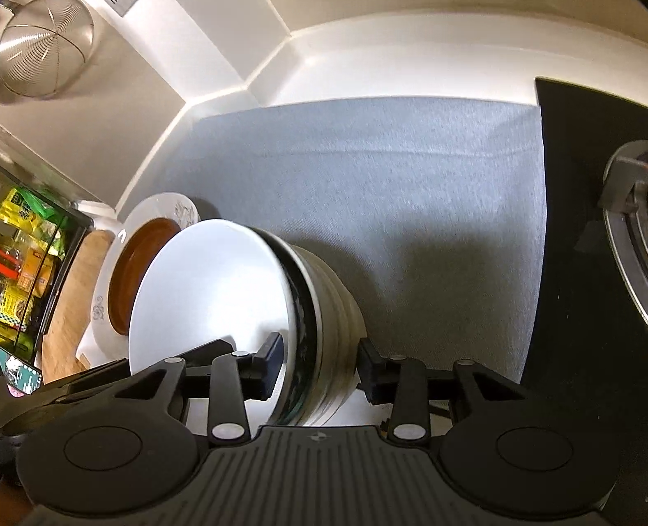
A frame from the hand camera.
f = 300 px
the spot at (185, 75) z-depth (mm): 384
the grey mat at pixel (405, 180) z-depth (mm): 246
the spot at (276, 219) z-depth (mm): 292
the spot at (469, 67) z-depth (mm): 285
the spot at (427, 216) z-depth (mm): 222
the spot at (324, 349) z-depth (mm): 121
